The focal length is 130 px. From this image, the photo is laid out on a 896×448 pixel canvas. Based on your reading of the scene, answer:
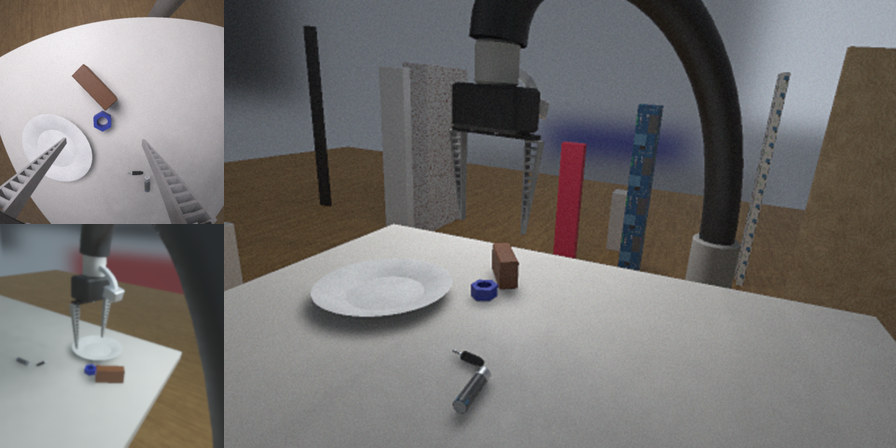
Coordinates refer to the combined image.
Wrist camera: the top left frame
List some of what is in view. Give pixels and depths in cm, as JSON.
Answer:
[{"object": "battery", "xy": [147, 183], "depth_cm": 27.0}, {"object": "nut", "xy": [100, 125], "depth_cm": 24.0}, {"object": "plate", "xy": [50, 134], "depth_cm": 25.2}, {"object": "plug", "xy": [135, 172], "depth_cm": 26.9}, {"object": "block", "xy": [94, 87], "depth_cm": 19.2}]

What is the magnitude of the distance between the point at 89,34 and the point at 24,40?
1107 millimetres

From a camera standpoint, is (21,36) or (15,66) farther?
(21,36)

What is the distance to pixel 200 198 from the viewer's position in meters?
0.319

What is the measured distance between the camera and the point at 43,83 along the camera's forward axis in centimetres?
23.1

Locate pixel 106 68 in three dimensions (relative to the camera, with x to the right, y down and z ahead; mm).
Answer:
(-9, -79, 227)

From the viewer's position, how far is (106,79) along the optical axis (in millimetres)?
231

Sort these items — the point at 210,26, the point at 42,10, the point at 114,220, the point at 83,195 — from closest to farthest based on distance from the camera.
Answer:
the point at 210,26
the point at 83,195
the point at 114,220
the point at 42,10

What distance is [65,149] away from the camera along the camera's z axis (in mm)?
260

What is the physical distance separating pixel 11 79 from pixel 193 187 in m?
0.584

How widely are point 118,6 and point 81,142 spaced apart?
1.081 meters

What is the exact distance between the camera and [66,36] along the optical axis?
211 millimetres

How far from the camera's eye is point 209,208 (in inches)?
13.62

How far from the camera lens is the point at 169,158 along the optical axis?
0.888 feet

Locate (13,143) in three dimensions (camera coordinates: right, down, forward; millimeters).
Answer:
(-261, 85, 265)

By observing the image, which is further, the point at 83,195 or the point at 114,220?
the point at 114,220

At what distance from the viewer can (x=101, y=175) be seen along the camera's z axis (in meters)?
0.280

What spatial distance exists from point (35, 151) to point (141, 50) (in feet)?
1.049
